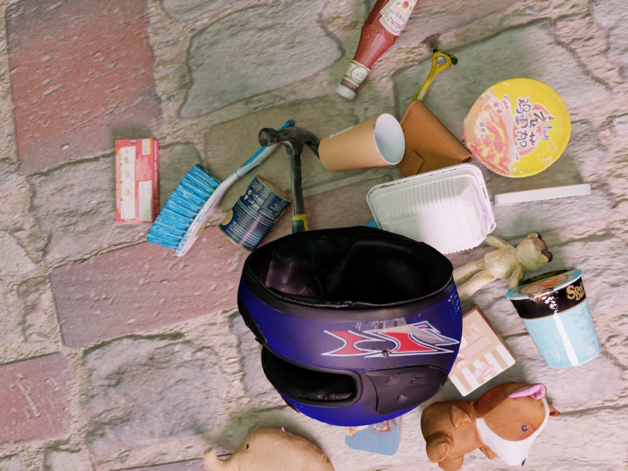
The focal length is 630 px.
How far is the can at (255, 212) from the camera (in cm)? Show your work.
Edges: (276, 185), (233, 243)
Real size ≈ 11.9 cm
Apparent size = sqrt((276 - 233)^2 + (243 - 185)^2) = 72 px
Depth = focal length * real size / apparent size = 630 * 11.9 / 72 = 104.1 cm
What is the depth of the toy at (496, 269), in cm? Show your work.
Edges: (453, 276), (552, 254)
Real size ≈ 15.4 cm
Apparent size = sqrt((552 - 453)^2 + (276 - 254)^2) = 101 px
Depth = focal length * real size / apparent size = 630 * 15.4 / 101 = 96.1 cm
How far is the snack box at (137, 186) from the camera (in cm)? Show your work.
Edges: (136, 138), (138, 223)
Real size ≈ 15.4 cm
Apparent size = sqrt((138 - 136)^2 + (223 - 138)^2) = 85 px
Depth = focal length * real size / apparent size = 630 * 15.4 / 85 = 114.1 cm
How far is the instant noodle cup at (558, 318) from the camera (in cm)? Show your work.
Edges: (541, 273), (565, 367)
Real size ≈ 14.0 cm
Apparent size = sqrt((565 - 541)^2 + (367 - 273)^2) = 97 px
Depth = focal length * real size / apparent size = 630 * 14.0 / 97 = 90.9 cm
